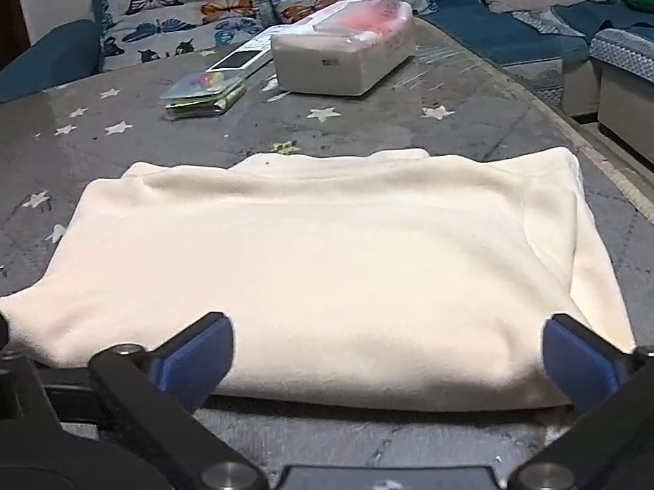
To end up at the cream garment @ (409, 277), does the tissue box @ (352, 48) have to move farther from the camera or closer to it?
(A) closer (B) farther
(A) closer
Considering the gripper fingers open to 30 mm, is the tissue box @ (352, 48) too wide to fit between them?
(A) Yes (B) No
(A) Yes
Measured from the tissue box @ (352, 48), is the cream garment @ (409, 277) up or down in the camera frame?
(A) up (B) down
(B) down
